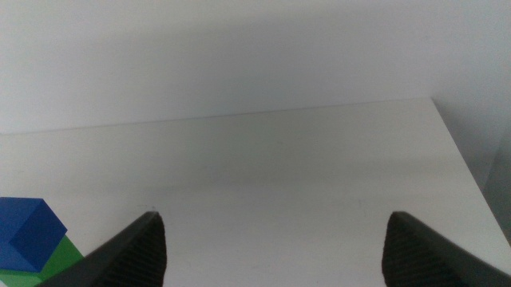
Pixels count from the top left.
1. Please say whether the blue cube lies to the right of the robot's hand.
Options: Yes | No
No
2. If the hand keeps moving straight where it points, how far until the fingertips are level with the blue cube?
Options: 33.6 cm | 18.4 cm | 10.0 cm
18.4 cm
